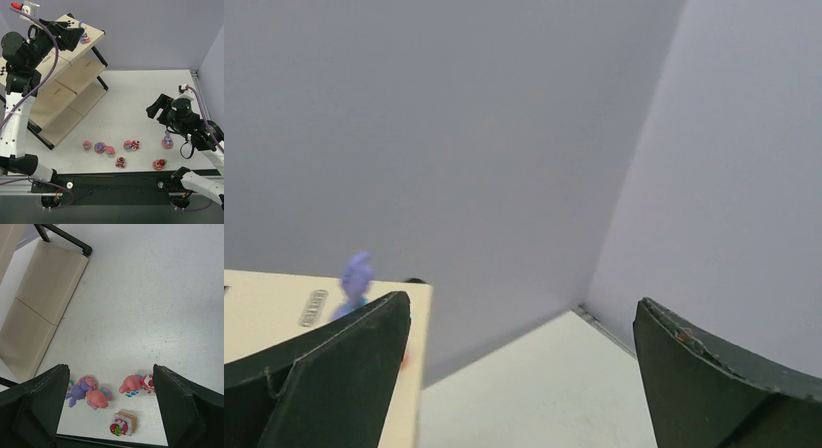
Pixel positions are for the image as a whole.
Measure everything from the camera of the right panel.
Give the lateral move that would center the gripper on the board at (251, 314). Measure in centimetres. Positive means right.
-20.9
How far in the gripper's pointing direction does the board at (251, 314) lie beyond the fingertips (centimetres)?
7.7
